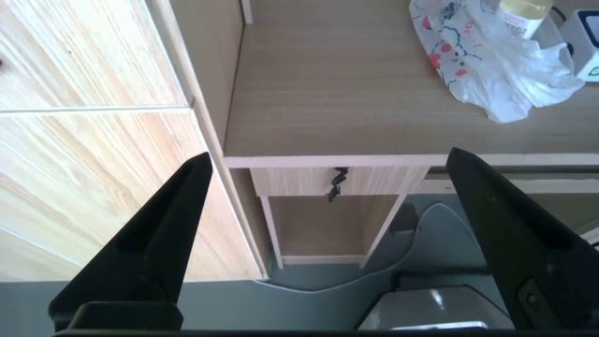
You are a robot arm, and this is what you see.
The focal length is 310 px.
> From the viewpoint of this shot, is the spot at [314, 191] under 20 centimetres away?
No
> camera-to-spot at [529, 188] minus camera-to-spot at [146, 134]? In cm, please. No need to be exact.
19
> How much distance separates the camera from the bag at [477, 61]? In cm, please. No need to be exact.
46
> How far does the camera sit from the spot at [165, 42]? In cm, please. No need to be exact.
28
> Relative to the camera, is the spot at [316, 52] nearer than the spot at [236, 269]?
Yes
